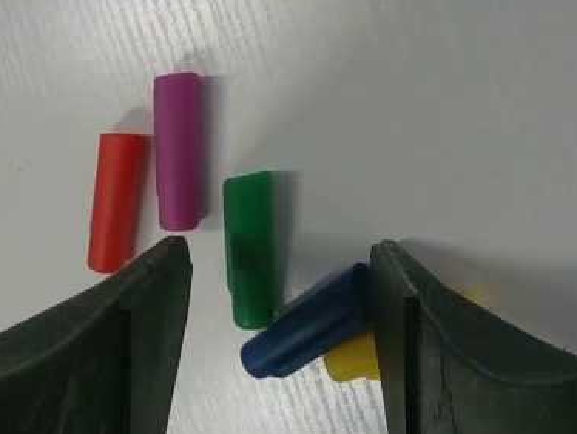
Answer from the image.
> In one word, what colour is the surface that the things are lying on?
Grey
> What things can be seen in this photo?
There are red, purple, green, dark blue and yellow cylinder-shaped pieces, along with two dark gripper fingers.
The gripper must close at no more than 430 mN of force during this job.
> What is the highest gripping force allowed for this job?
430 mN
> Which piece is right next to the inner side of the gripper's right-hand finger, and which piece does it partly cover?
The dark blue piece is next to the right-hand finger and partly covers the yellow piece.
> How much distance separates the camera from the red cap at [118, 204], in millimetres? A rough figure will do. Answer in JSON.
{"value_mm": 170}
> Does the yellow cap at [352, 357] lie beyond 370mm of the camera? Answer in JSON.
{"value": false}
